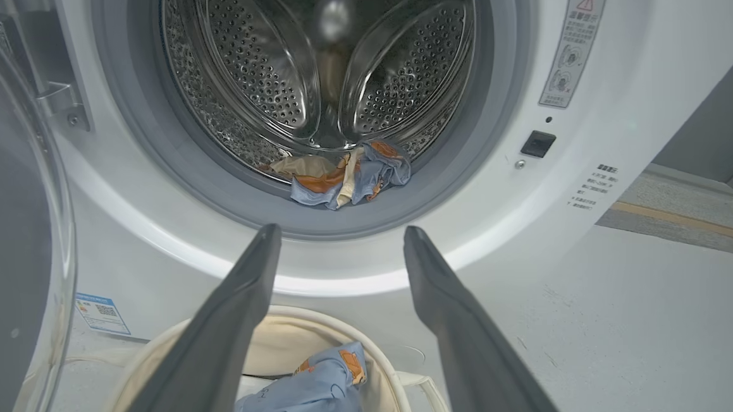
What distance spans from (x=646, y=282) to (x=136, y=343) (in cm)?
138.3

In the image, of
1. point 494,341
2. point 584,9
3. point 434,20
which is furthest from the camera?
point 434,20

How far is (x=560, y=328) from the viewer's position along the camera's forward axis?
0.76 m

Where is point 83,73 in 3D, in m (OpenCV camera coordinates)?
(-0.232, -0.109, 0.230)

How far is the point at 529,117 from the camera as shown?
0.27m

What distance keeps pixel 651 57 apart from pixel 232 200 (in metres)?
0.38

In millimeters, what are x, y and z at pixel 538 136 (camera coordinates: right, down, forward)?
(153, -62, 275)

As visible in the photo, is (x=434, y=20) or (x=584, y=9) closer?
(x=584, y=9)

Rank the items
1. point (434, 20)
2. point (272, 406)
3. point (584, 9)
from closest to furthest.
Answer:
point (584, 9)
point (272, 406)
point (434, 20)

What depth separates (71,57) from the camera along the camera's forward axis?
220 millimetres

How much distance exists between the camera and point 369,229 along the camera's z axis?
1.130 ft

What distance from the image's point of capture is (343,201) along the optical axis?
0.37m

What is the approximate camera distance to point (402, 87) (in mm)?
603

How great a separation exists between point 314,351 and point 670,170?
6.111 feet

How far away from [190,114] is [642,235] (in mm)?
1607

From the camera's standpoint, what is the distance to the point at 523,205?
31.4 cm

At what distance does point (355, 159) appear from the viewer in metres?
0.39

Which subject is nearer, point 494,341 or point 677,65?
point 494,341

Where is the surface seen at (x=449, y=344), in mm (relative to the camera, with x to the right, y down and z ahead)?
(19, 32, 71)

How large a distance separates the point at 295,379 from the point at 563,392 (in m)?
0.59

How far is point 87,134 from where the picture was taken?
0.868 ft

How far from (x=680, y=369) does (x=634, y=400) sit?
0.23 m

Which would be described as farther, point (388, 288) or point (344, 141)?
point (344, 141)
